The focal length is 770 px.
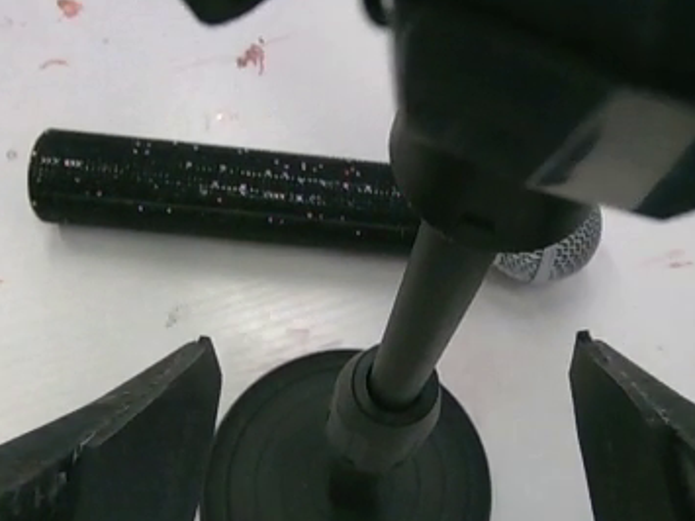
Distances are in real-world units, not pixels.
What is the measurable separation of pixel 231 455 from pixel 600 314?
0.555 feet

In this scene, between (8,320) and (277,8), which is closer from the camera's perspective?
(8,320)

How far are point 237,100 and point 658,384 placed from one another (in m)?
0.292

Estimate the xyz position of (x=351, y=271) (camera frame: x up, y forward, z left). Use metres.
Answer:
(-0.005, 0.338, -0.002)

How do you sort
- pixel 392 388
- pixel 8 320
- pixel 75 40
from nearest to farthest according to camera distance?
pixel 392 388 → pixel 8 320 → pixel 75 40

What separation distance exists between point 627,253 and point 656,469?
273 mm

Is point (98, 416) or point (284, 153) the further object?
point (284, 153)

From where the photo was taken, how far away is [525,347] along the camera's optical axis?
328mm

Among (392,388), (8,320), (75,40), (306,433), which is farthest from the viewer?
(75,40)

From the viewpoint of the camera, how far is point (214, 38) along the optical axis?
0.387 meters

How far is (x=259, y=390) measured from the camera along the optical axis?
30.7 cm

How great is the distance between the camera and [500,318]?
1.092 ft

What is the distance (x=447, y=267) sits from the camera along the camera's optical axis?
0.375 feet

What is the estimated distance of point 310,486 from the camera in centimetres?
28.9

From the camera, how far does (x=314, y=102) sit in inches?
14.77

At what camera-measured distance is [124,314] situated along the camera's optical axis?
1.063 ft

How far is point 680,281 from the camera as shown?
346mm

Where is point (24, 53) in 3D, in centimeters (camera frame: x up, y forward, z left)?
(9.7, 37.6, 15.1)

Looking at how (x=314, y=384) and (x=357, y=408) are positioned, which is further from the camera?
(x=314, y=384)

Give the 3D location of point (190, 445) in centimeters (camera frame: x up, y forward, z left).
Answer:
(-3.2, 13.8, 2.7)

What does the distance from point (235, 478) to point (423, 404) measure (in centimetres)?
14.4

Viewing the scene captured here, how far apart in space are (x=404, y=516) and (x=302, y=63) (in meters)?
0.221

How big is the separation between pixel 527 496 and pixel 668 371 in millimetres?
87
